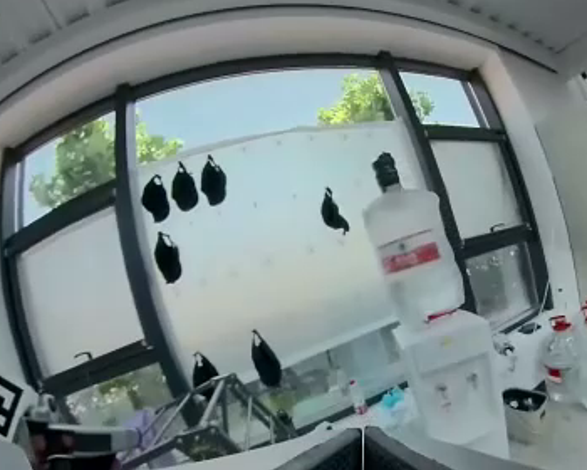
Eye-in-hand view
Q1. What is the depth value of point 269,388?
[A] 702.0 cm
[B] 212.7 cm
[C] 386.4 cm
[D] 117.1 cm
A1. [D]

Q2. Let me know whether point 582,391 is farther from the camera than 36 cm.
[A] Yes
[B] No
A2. [A]

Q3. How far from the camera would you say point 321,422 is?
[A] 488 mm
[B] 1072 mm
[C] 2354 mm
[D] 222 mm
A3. [B]

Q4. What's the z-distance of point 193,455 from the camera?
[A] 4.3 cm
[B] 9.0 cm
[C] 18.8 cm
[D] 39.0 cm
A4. [D]

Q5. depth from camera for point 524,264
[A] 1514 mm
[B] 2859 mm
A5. [A]

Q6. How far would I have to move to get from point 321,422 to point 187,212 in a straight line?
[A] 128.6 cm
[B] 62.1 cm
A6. [A]

